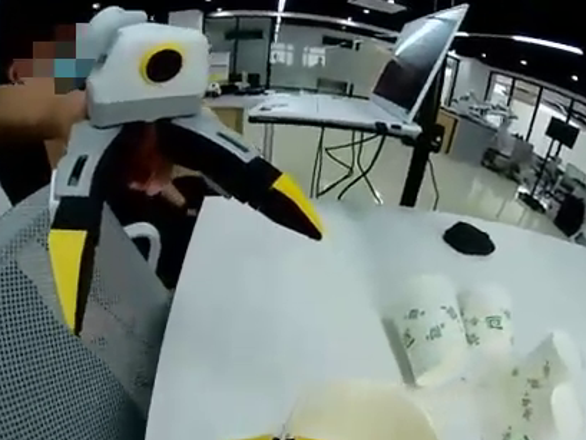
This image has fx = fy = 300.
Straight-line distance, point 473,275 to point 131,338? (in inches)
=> 17.7
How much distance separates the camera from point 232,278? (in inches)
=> 12.9
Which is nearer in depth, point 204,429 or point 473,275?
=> point 204,429
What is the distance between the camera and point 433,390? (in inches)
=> 8.7
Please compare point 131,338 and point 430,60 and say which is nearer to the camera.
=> point 131,338
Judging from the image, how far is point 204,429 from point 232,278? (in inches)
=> 6.9
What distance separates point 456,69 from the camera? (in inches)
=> 174.1
